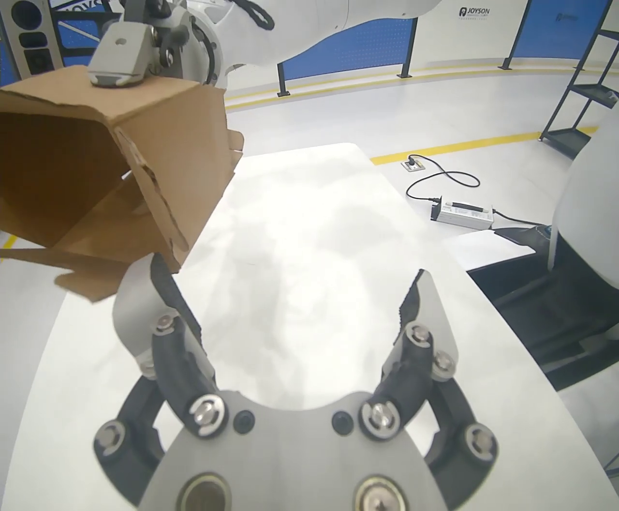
> What depth does the camera see the surface at (159, 428) at in mm? A rough figure will do.
The surface at (159, 428) is at a depth of 227 mm.
> Would you say the surface at (332, 102) sits under 4000 mm away from the camera? Answer yes or no.
yes
> Let me check the distance from the surface at (540, 147) to the surface at (159, 428). (in mm) A rough figure will do.
The 3D distance between the surface at (540, 147) and the surface at (159, 428) comes to 2554 mm.
> The surface at (540, 147) — depth in mm? A rough figure will do.
The surface at (540, 147) is at a depth of 1551 mm.
> When you look at this picture and think about how far things are from the camera, which would you say is nearer, the surface at (436, 49) or the surface at (410, 209)?
Between the surface at (436, 49) and the surface at (410, 209), the one that comes first in depth is the surface at (410, 209).
> Say which is nearer to the lens: the surface at (61, 153) or the surface at (293, 343).
The nearer to the camera, of the surface at (61, 153) and the surface at (293, 343), is the surface at (61, 153).
> What's the 3D distance the surface at (293, 343) to the surface at (332, 102) in mm? A rough figure will do.
In the real scene, the surface at (293, 343) and the surface at (332, 102) are separated by 2743 mm, point to point.
> what's the real distance the surface at (61, 153) to the surface at (436, 49)
(in mm) A rough figure will do.
Measured point to point, the surface at (61, 153) and the surface at (436, 49) are 3833 mm apart.
